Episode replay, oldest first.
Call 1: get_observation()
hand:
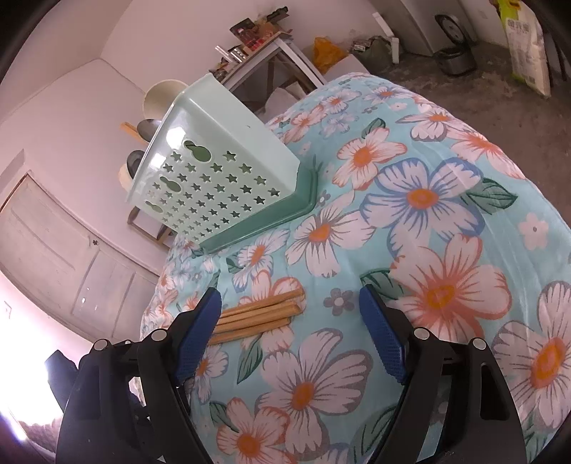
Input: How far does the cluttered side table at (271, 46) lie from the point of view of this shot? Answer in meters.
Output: 0.711
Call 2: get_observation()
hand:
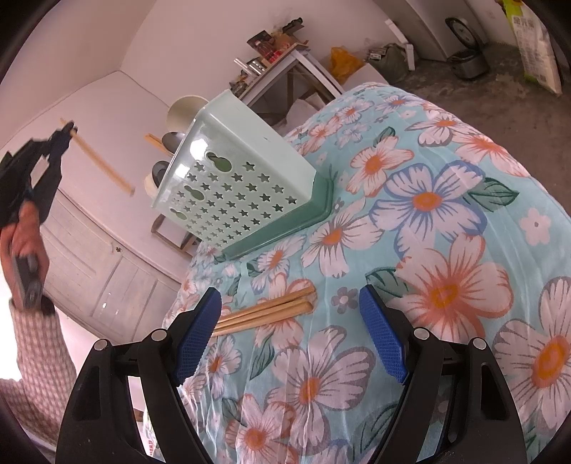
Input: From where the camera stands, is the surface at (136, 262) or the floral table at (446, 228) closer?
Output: floral table at (446, 228)
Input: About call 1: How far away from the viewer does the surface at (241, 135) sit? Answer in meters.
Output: 0.144
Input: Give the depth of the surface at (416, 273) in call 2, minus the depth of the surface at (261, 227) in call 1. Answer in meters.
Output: -0.114
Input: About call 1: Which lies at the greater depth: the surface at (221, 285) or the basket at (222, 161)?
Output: surface at (221, 285)
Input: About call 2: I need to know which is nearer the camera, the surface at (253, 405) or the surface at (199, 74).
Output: surface at (253, 405)
